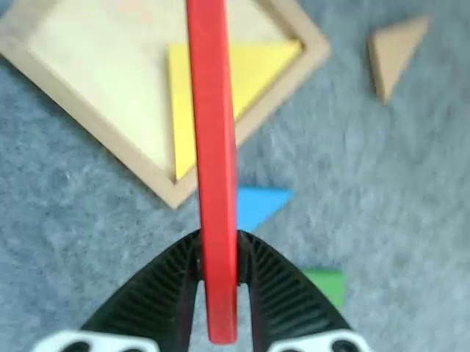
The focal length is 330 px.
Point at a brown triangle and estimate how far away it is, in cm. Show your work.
Location: (396, 49)
Edges: (369, 39), (408, 62)
Size in the image = √((408 − 369)² + (62 − 39)²) = 45 px
Physical size ≈ 2.6 cm
Distance from the camera = focal length × physical size / size in the image = 330 × 2.6 / 45 = 19.1 cm
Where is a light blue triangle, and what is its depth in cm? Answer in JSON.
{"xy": [258, 204], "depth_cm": 18.8}
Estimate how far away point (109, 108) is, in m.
0.175
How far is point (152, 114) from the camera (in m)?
0.178
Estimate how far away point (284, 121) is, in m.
0.190
